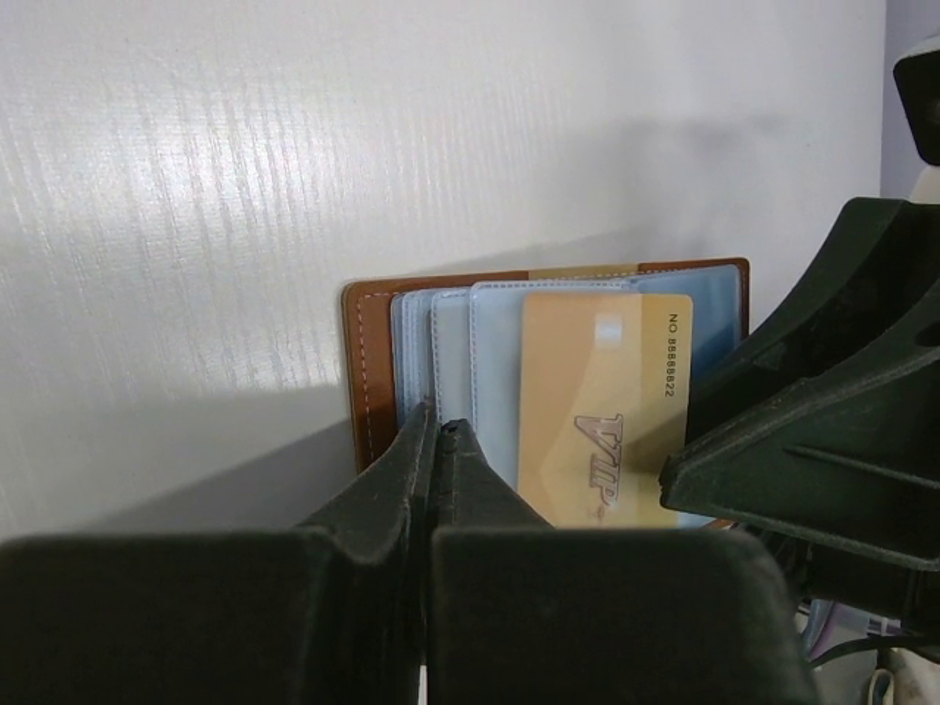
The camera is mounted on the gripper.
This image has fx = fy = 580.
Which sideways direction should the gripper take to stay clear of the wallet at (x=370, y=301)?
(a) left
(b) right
(b)
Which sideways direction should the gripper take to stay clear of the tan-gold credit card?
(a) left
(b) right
(a)
